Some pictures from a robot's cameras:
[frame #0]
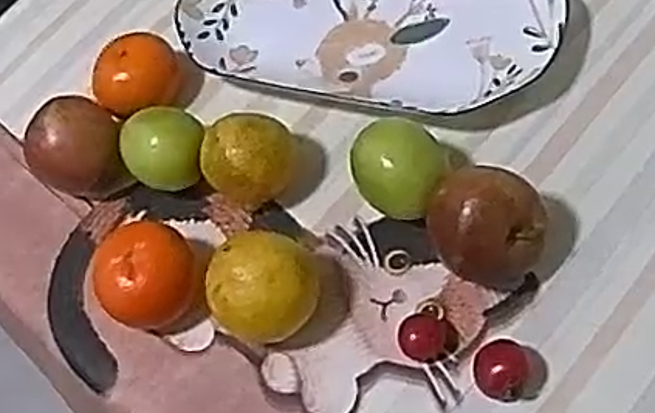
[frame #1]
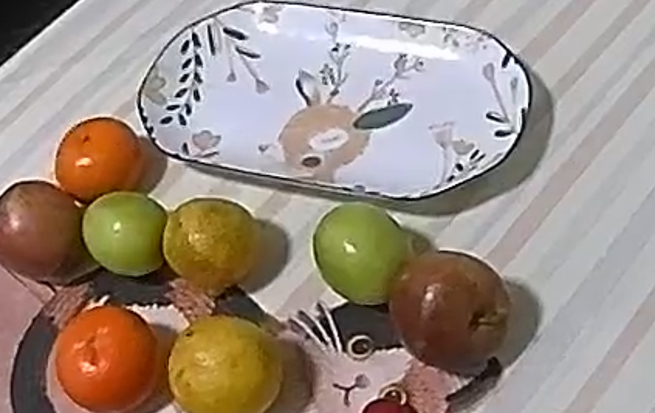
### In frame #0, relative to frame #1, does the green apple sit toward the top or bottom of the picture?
top

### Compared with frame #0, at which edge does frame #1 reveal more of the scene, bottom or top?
top

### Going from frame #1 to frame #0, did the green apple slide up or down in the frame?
up

